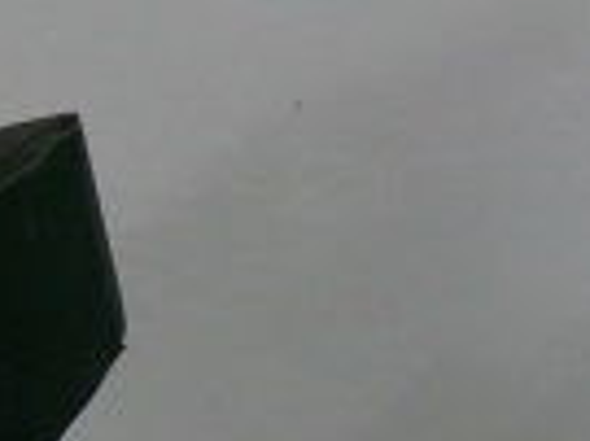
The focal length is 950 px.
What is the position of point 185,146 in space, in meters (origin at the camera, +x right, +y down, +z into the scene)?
(-0.020, -0.014, 0.196)

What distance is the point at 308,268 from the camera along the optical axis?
0.177m

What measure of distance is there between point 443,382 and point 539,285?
0.080 ft

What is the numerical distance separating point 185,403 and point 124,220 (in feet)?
0.130

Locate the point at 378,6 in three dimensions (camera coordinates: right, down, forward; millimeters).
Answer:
(18, -45, 203)

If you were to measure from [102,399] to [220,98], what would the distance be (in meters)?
0.064

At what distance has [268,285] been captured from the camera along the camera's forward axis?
17.7cm

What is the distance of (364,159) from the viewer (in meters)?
0.186

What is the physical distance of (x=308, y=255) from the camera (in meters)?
0.178

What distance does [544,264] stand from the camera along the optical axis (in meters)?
0.167

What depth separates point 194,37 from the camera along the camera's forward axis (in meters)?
0.209

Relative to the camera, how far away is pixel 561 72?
18.5 cm

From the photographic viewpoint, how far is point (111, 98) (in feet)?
0.674

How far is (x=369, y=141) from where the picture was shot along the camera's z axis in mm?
187

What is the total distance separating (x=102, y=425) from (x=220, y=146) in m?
0.057

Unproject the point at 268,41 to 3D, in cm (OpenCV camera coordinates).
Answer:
(-0.4, -3.7, 20.5)
